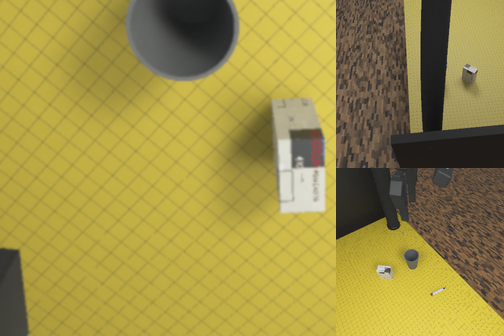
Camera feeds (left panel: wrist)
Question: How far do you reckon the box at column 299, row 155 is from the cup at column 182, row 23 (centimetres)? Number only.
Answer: 14.5

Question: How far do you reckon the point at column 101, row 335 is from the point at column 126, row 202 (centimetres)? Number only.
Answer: 16.1

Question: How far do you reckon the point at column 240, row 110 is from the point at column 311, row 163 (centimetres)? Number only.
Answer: 10.1

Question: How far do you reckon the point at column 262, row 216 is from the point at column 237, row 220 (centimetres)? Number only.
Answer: 2.4

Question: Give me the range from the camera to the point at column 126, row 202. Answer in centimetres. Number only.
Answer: 57.3

